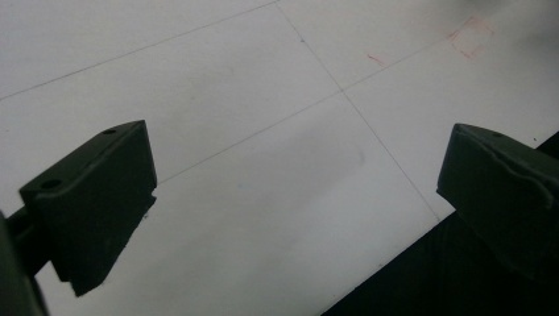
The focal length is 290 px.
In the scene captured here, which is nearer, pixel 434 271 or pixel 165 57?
pixel 434 271

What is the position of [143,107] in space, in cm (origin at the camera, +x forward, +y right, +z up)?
(17.6, -8.4, 3.1)

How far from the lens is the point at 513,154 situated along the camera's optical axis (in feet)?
0.22

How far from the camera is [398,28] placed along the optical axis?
0.23 meters

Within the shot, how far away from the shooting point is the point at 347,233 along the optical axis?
16.6 centimetres

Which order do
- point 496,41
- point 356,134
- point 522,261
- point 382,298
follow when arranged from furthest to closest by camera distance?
1. point 496,41
2. point 356,134
3. point 382,298
4. point 522,261

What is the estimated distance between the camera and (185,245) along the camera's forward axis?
0.15m

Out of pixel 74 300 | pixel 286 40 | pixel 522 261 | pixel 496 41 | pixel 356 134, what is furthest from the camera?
pixel 496 41

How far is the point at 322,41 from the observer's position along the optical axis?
215 millimetres

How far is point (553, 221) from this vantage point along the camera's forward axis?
5.6 centimetres

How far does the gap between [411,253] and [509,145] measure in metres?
0.11

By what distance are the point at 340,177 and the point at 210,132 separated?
8.5 centimetres

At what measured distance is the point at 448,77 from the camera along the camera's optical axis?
8.64 inches

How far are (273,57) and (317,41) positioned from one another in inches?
1.48

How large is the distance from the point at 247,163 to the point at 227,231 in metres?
0.04

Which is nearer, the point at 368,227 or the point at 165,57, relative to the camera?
the point at 368,227

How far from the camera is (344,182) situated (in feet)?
0.58

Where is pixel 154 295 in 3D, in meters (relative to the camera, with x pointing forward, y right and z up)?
(0.140, -0.061, -0.068)

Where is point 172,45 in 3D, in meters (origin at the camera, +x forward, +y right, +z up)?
(0.195, -0.073, 0.077)

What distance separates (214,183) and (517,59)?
0.27m

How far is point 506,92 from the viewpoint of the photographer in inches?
8.75

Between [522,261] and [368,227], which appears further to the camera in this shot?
[368,227]

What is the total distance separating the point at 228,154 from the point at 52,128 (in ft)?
0.34
